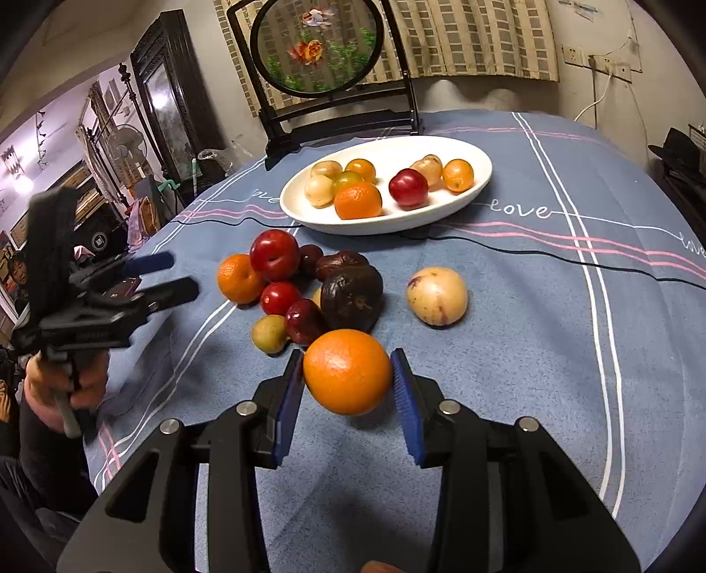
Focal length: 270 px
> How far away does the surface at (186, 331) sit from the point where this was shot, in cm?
The depth is 22.7 cm.
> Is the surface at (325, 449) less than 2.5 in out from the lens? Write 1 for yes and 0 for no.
0
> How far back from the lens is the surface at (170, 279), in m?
About 0.319 m.
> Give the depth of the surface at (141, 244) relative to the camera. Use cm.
Around 165.9 cm.
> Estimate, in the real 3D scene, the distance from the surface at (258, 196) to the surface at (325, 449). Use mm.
I get 382 mm.
